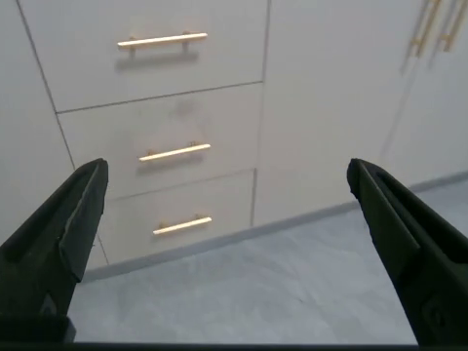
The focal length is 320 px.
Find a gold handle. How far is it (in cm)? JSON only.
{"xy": [202, 219], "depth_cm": 90.0}
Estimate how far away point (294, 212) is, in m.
1.06
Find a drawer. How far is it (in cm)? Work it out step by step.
Pixel: (97, 74)
Opposite edges: (38, 55), (262, 55)
Apparent span = 262 - 38 = 224 px
Actual span ~ 42.7 cm
Distance = focal length * actual span / apparent span = 320 * 42.7 / 224 = 61.0 cm
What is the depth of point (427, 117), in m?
1.01
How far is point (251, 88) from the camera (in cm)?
71.1
